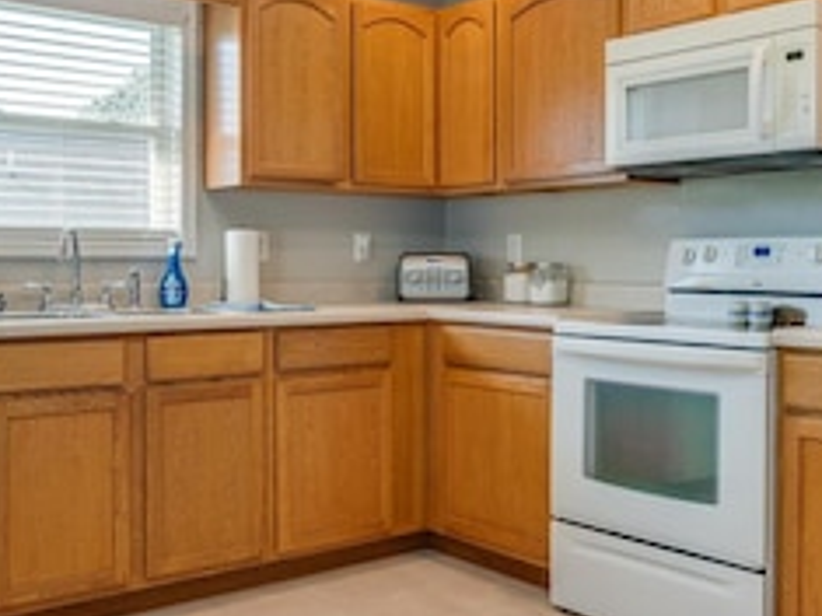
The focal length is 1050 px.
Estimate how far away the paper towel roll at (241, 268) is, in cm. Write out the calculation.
Endpoints: (243, 227), (243, 309)
Real size ≈ 30.0 cm
Apparent size = 309 − 227 = 82 px
Depth = focal length × real size / apparent size = 1050 × 30.0 / 82 = 384.1 cm
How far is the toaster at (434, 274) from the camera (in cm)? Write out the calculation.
Endpoints: (395, 277), (472, 276)
Real size ≈ 32.0 cm
Apparent size = √((472 − 395)² + (277 − 276)²) = 77 px
Depth = focal length × real size / apparent size = 1050 × 32.0 / 77 = 436.4 cm
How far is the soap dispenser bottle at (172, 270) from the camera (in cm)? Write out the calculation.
Endpoints: (173, 239), (173, 311)
Real size ≈ 25.4 cm
Apparent size = 311 − 239 = 72 px
Depth = focal length × real size / apparent size = 1050 × 25.4 / 72 = 370.4 cm
